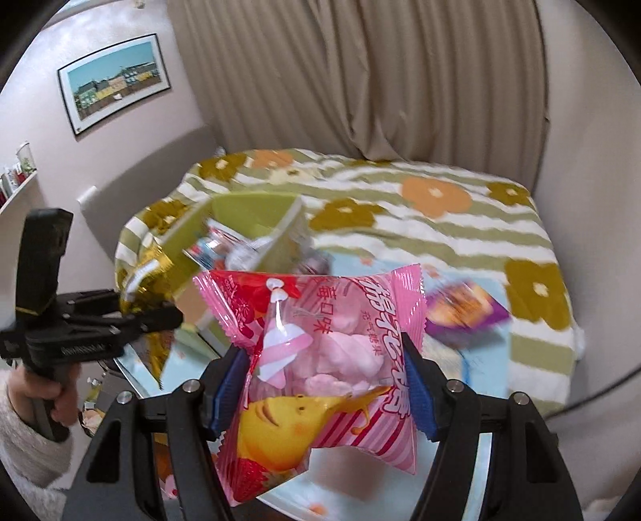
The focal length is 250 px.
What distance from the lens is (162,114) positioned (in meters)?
1.101

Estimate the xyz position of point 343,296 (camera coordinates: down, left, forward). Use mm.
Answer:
(11, -11, 114)

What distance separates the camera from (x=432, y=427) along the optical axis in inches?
2.46

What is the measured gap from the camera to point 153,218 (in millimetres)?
961

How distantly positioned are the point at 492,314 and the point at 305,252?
34.9cm

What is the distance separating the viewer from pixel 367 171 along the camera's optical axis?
1056mm

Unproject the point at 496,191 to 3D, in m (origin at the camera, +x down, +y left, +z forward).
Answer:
(-0.357, -0.773, 0.835)

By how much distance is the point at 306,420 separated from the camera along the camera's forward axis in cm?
7.4

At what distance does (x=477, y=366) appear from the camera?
276 mm

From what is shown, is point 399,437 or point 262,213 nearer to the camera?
point 399,437

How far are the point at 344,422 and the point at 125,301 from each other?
6.82 inches

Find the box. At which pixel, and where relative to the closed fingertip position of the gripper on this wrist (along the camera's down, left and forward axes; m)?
(248, 225), offset (-0.145, 0.164, 0.408)

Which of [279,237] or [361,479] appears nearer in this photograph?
[361,479]

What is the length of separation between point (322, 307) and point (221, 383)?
2.10 inches

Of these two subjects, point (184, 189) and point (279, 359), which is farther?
point (184, 189)

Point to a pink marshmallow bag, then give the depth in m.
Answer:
(329, 361), 0.089 m

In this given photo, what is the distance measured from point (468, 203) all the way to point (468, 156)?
0.570 meters

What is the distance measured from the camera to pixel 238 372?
0.288 ft

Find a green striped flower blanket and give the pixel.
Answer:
(441, 200)

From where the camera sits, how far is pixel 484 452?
0.187 meters
